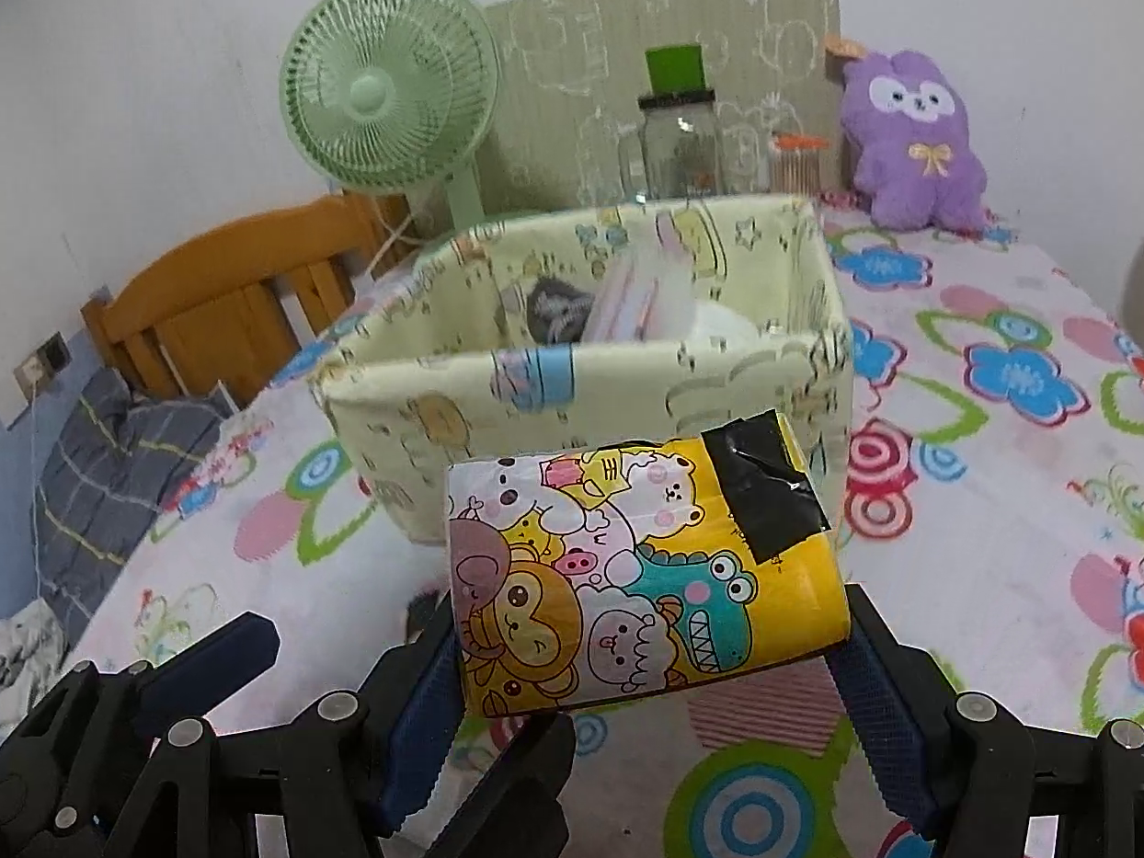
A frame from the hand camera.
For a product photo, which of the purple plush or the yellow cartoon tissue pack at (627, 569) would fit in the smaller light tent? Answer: the yellow cartoon tissue pack
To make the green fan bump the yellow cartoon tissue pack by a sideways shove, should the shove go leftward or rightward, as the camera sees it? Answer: rightward
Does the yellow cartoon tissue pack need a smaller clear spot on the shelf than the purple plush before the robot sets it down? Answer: yes
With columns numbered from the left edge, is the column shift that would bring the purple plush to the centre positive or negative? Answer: negative
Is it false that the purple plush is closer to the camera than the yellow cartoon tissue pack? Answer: yes
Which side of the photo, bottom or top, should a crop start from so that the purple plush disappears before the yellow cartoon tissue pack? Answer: top
